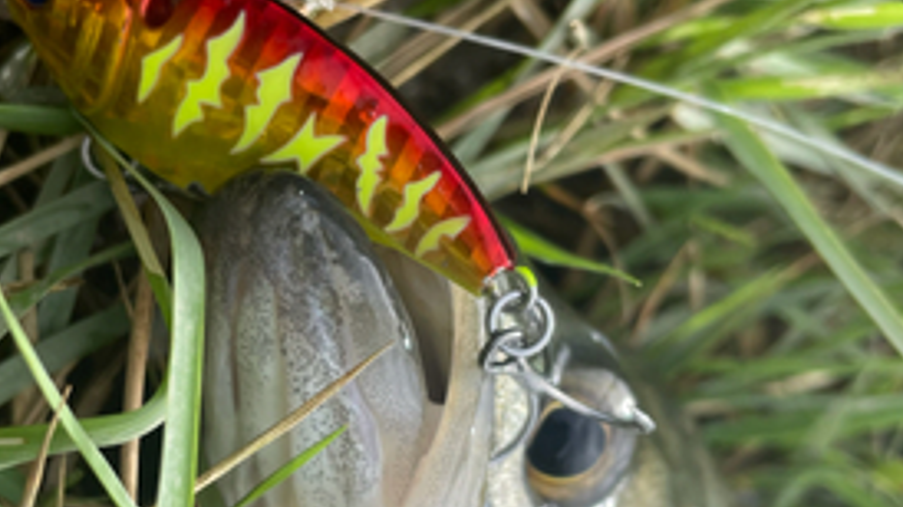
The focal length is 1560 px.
Q1. Longest visible extent of the treble hook at x=528, y=344 in mm? Spell it out.
A1. twenty-five millimetres

Q2. How much jaw opening does the treble hook at x=528, y=344 require in mm? Spell it out.
A2. sixteen millimetres

Q3. What distance is the treble hook at x=528, y=344 from the camera at in mm? Spell it out.
A3. one hundred eighty-eight millimetres

